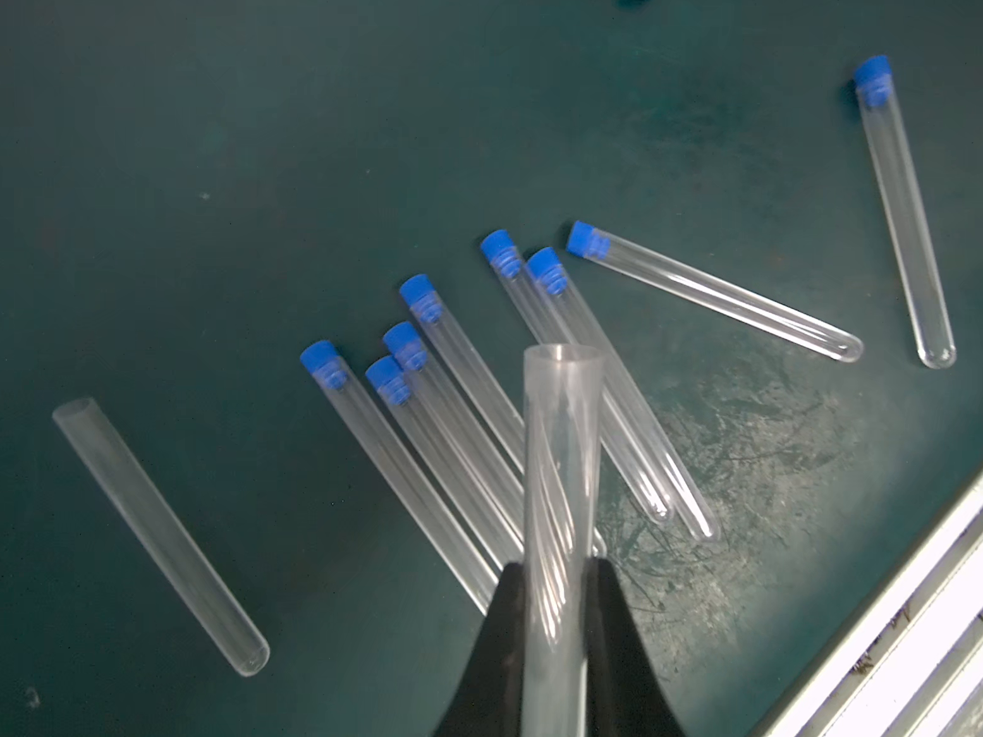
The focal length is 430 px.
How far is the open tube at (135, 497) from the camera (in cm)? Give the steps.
Actual span ≈ 15.2 cm
Endpoints: (68, 402), (259, 671)
Apparent span = √((259 − 68)² + (671 − 402)²) = 330 px
Distance = focal length × actual span ÷ apparent span = 430 × 15.2 ÷ 330 = 19.8 cm
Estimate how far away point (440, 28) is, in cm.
23.1
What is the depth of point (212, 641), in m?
0.196
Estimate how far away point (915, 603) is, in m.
0.208
